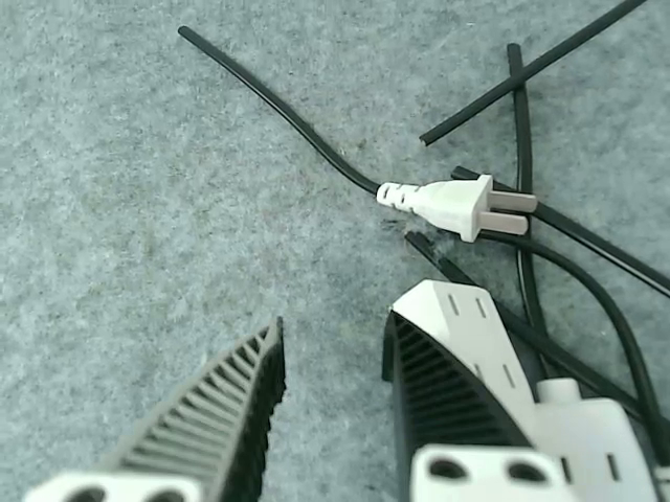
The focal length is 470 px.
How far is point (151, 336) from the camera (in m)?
0.182
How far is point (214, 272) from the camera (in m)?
0.186
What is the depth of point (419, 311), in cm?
14.0
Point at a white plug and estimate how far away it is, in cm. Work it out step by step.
Location: (456, 206)
Edge pixels: (455, 181), (459, 234)
Span in pixels = sqrt((459 - 455)^2 + (234 - 181)^2) = 53 px
True span: about 1.9 cm
Depth = focal length * true span / span in pixels = 470 * 1.9 / 53 = 16.8 cm
